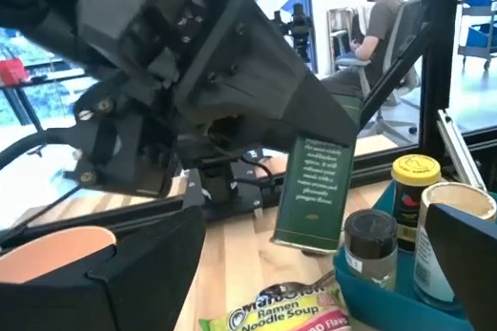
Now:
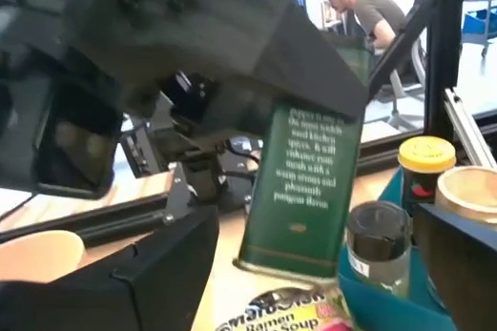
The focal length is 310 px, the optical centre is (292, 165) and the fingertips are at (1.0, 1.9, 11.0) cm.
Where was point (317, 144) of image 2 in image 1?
[324, 162]
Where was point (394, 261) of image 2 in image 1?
[383, 260]
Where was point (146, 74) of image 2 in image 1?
[211, 117]
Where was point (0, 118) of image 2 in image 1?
[111, 145]
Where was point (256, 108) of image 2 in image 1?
[274, 129]
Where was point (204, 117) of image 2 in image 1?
[237, 135]
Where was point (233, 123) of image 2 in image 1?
[258, 139]
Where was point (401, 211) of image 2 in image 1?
[390, 218]
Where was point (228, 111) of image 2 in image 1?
[254, 131]
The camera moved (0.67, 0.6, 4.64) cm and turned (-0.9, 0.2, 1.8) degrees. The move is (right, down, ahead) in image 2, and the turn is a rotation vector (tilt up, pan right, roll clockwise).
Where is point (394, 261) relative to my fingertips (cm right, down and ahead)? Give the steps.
In image 1: (383, 260)
Lens distortion: small
Corrected for the turn = (383, 260) rotated by (0.9, -0.2, -1.8) degrees = (384, 252)
Shift in x = 384 - 394 = -10 px
Pixels from centre = 384 - 292 = 92 px
Depth = (focal length · move right - pixels from centre · move ahead) / shift = (310 · 0.67 - 92 · 4.64) / (-10) = (207.7 - 426.88) / (-10) = -219.18 / (-10) = 21.9 cm
Right of the camera = (x - centre x) · depth / focal length = (394 - 292) · 21.9 / 310 = 7.2 cm
Down from the camera = (y - centre y) · depth / focal length = (261 - 165) · 21.9 / 310 = 6.8 cm
Offset = (right, down, depth) - fingertips = (7.2, 6.8, 21.9) - (1.0, 1.9, 11.0) = (6.2, 4.9, 10.9) cm
Would the fingertips close on that exact spot? no
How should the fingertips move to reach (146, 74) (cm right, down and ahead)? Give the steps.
In image 1: (211, 117)
Lens distortion: small
Corrected for the turn = (211, 117) rotated by (0.9, -0.2, -1.8) degrees = (208, 115)
Shift in x = 208 - 146 = 62 px
Pixels from centre = 208 - 292 = -84 px
Depth = (focal length · move right - pixels from centre · move ahead) / shift = (310 · 0.67 - (-84) · 4.64) / 62 = (207.7 - (-389.76)) / 62 = 597.46 / 62 = 9.6 cm
Right of the camera = (x - centre x) · depth / focal length = (146 - 292) · 9.6 / 310 = -4.5 cm
Down from the camera = (y - centre y) · depth / focal length = (74 - 165) · 9.6 / 310 = -2.8 cm
Offset = (right, down, depth) - fingertips = (-4.5, -2.8, 9.6) - (1.0, 1.9, 11.0) = (-5.5, -4.7, -1.4) cm
Would the fingertips close on that exact spot? no
